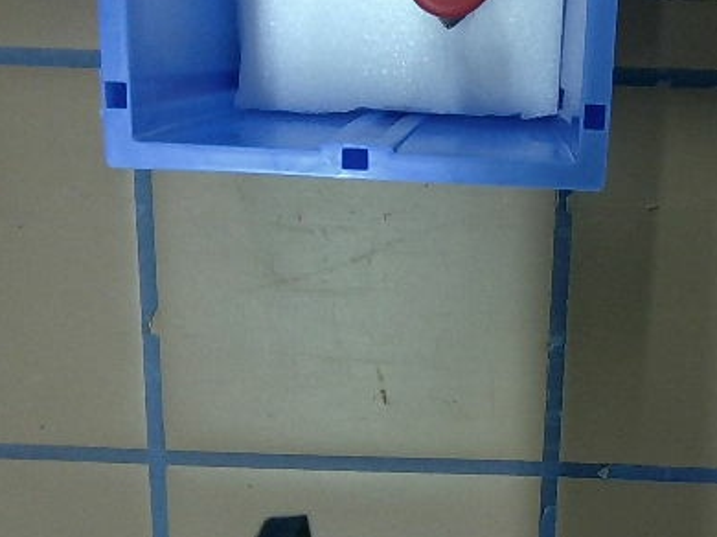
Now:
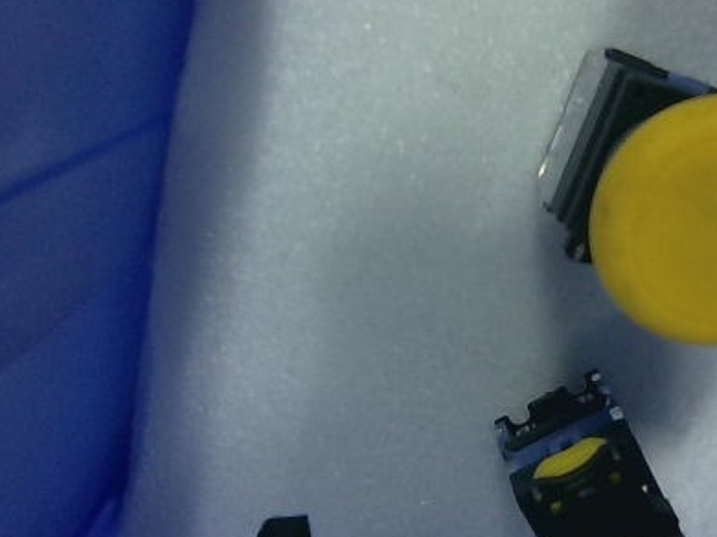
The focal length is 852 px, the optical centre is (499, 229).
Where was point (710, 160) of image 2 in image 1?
out of view
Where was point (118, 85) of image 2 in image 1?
out of view
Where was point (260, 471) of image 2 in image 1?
[300, 30]
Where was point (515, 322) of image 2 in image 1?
out of view
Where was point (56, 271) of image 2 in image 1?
out of view
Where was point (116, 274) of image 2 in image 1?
out of view
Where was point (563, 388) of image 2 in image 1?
out of view
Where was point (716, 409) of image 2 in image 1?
out of view
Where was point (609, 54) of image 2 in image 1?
out of view
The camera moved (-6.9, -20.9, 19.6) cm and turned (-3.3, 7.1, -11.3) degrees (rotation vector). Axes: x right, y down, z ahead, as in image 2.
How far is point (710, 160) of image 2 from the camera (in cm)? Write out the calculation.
In image 1: out of view, so can't triangulate
Depth ≈ 12.0 cm
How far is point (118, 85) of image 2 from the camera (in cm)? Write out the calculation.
In image 1: out of view, so can't triangulate
Depth ≈ 15.8 cm
